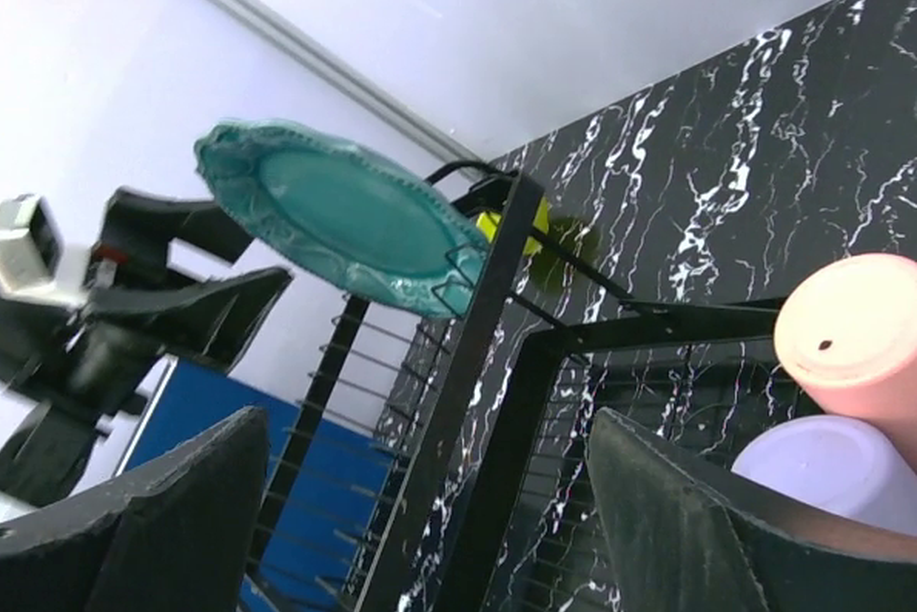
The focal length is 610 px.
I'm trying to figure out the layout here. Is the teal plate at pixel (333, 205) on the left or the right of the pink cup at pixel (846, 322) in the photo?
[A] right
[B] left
B

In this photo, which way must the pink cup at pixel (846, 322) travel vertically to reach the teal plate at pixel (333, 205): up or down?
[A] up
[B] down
A

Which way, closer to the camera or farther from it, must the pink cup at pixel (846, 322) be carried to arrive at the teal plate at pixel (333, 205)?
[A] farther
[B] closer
A

